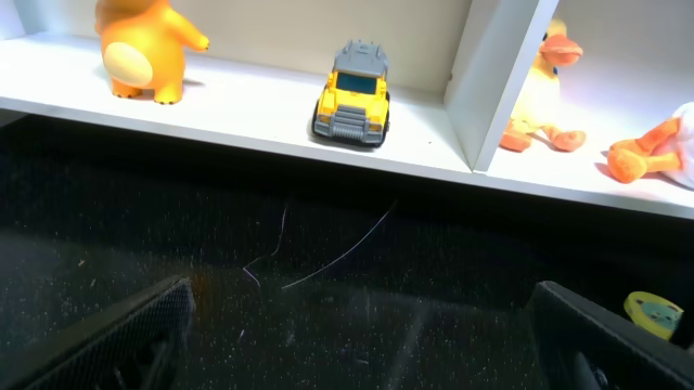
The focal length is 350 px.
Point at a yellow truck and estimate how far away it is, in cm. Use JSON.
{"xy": [352, 106], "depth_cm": 26.9}
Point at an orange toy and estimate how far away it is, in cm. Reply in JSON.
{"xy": [145, 33], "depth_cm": 28.3}
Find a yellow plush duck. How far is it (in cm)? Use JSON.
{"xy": [536, 109], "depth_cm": 33.2}
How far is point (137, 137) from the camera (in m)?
0.449
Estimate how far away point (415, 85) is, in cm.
44.5
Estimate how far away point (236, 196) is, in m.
0.378
